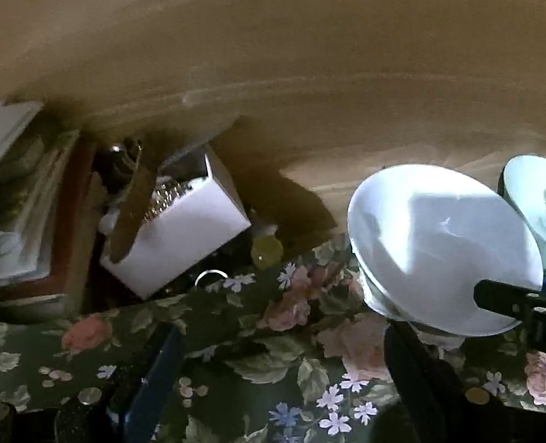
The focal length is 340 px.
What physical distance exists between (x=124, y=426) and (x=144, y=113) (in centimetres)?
16.8

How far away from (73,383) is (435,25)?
27.8cm

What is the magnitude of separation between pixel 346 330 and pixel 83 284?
0.506 feet

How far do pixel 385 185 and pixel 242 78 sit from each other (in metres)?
0.131

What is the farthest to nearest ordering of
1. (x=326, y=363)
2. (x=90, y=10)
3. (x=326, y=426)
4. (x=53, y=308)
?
(x=326, y=363) → (x=326, y=426) → (x=90, y=10) → (x=53, y=308)

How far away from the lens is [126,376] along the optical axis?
78 millimetres

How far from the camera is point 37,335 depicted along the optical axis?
0.103 m

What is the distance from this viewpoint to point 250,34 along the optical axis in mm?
165

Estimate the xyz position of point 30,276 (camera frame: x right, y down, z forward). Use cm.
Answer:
(-9.6, 2.0, 10.9)

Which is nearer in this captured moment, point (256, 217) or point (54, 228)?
point (54, 228)

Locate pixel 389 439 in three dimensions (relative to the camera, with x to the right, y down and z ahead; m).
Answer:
(0.064, 0.120, 0.152)

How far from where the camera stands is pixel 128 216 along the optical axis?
13.7 cm

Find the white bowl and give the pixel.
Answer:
(440, 241)

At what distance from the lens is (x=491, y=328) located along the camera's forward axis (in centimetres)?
16.0

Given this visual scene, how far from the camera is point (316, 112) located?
0.207 metres

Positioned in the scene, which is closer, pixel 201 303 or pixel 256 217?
pixel 201 303

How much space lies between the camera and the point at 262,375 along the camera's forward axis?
0.599 ft

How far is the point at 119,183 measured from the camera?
17.7cm
